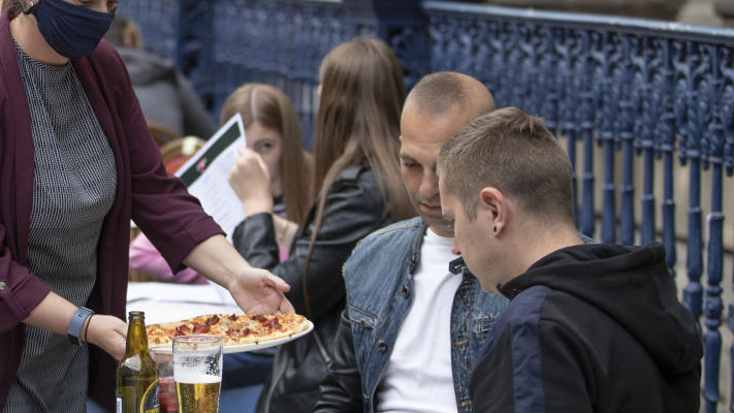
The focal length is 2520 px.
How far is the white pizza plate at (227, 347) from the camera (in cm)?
546.8
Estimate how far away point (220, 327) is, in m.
5.899
